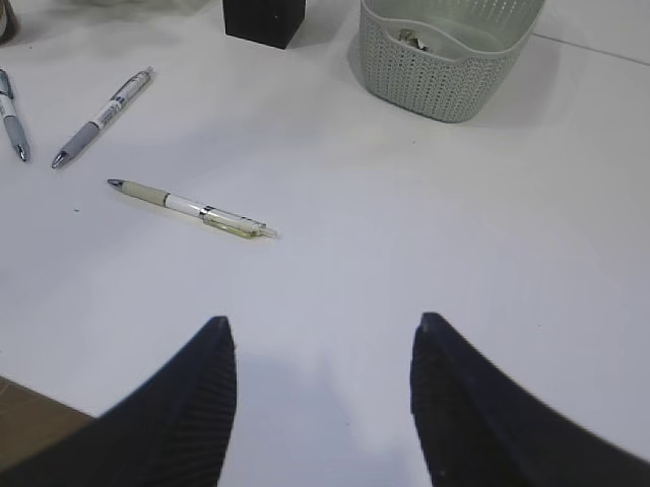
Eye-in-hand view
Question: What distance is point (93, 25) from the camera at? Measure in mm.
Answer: 556 mm

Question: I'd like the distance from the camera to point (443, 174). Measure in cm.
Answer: 45.9 cm

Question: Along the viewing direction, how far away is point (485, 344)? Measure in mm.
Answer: 361 mm

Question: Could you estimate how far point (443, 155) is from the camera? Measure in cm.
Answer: 47.4 cm

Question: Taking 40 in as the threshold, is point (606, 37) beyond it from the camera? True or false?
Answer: False

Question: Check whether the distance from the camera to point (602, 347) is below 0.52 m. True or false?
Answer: True

